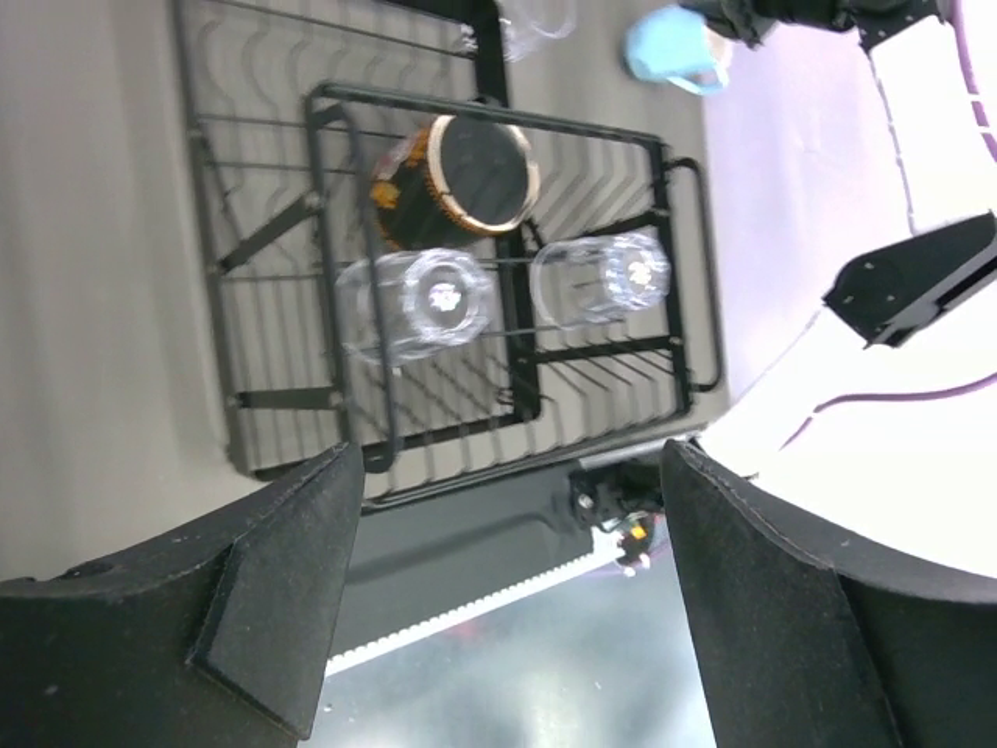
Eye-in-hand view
The camera is separated from the rack located at (264,312) by 0.49 metres.
With the gripper as reference, the rack located at (264,312) sits to the left.
